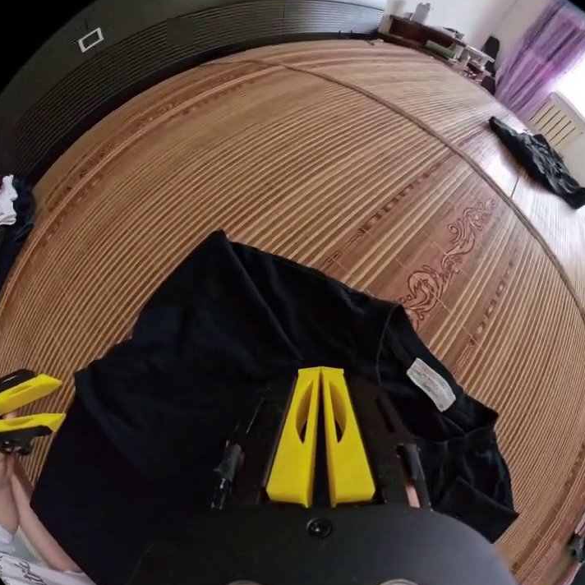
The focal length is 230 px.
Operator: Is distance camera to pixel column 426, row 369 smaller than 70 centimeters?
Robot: Yes
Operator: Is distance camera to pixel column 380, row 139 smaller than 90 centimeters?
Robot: Yes
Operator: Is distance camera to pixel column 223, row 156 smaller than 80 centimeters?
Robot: Yes
